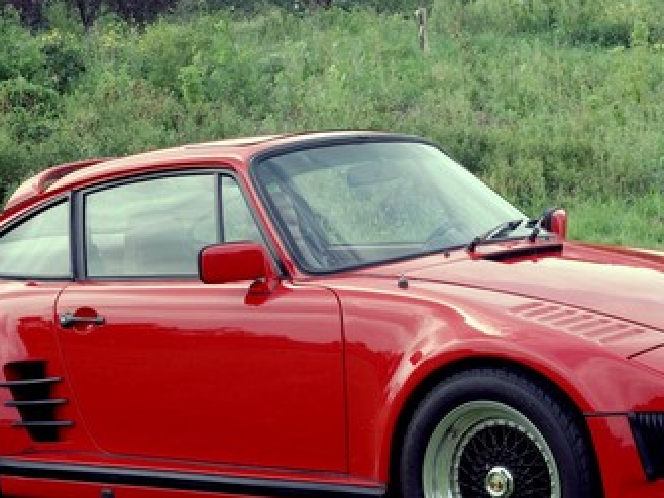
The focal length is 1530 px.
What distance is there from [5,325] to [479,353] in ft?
7.08

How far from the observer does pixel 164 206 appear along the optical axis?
5748 millimetres

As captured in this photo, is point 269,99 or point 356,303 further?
point 269,99

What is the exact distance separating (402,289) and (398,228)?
60cm

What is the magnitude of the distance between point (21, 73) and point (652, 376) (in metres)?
17.7

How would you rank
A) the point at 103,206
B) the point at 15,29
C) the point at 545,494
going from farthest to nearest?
the point at 15,29
the point at 103,206
the point at 545,494

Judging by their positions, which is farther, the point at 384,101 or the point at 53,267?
the point at 384,101

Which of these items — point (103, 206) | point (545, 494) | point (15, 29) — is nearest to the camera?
point (545, 494)

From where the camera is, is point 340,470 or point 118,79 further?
point 118,79

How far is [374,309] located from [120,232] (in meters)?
1.36

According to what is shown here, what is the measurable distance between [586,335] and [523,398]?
0.26 metres

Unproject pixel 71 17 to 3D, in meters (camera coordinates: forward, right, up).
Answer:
(32.87, -5.50, 4.90)

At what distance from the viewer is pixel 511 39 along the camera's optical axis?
26869 millimetres

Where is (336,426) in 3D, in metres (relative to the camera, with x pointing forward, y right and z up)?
(4.94, 0.01, -0.57)

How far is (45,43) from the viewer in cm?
2285

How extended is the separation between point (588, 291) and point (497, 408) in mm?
565

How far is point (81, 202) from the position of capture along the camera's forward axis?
6.04 metres

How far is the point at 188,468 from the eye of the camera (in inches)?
211

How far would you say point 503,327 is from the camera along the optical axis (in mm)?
4582

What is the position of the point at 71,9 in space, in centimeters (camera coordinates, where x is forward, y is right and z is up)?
(3344, -559, 516)

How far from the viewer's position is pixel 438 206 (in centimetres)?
569

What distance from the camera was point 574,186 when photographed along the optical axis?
53.5 ft

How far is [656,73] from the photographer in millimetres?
21731
